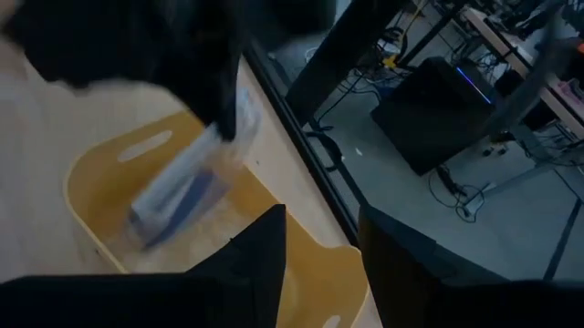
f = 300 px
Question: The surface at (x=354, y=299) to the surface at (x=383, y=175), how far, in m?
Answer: 1.72 metres

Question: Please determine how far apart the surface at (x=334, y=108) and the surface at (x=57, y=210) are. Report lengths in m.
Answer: 1.90 metres

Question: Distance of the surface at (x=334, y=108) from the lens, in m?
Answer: 2.08 metres

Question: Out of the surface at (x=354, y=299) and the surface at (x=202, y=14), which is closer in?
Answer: The surface at (x=202, y=14)

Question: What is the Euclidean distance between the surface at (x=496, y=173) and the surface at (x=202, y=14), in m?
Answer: 3.29 metres

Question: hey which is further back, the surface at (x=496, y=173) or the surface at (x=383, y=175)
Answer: The surface at (x=496, y=173)

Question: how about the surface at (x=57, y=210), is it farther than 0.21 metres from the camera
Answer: Yes

